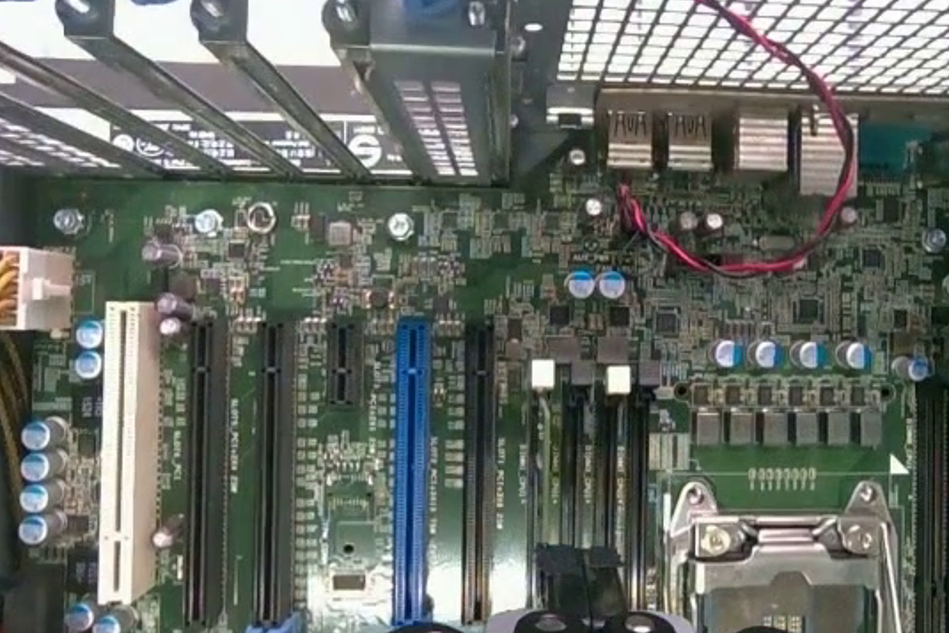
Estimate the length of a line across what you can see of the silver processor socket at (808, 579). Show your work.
Real span: about 7.3 cm
Edges: (668, 583), (899, 578)
Apparent span = sqrt((899 - 668)^2 + (583 - 578)^2) = 231 px
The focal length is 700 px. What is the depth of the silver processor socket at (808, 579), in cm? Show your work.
Distance from the camera = focal length * real span / apparent span = 700 * 7.3 / 231 = 22.1 cm
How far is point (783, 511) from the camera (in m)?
0.220
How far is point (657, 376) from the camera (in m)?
0.200
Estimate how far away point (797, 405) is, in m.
0.220
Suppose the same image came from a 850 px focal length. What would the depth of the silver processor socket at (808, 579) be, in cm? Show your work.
Distance from the camera = focal length * real span / apparent span = 850 * 7.3 / 231 = 26.9 cm
